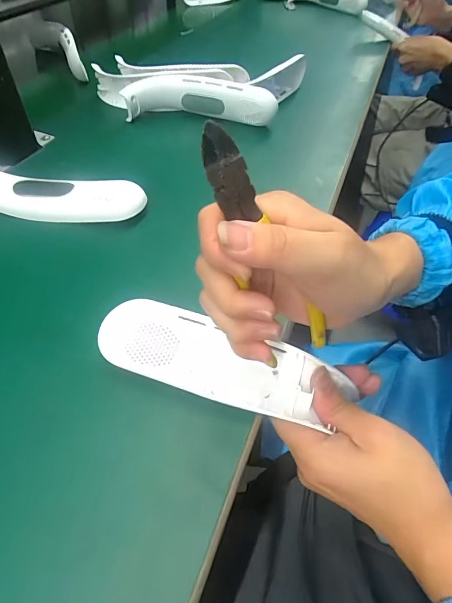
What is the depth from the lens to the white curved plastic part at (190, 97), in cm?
49.8
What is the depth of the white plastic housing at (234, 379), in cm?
25.7
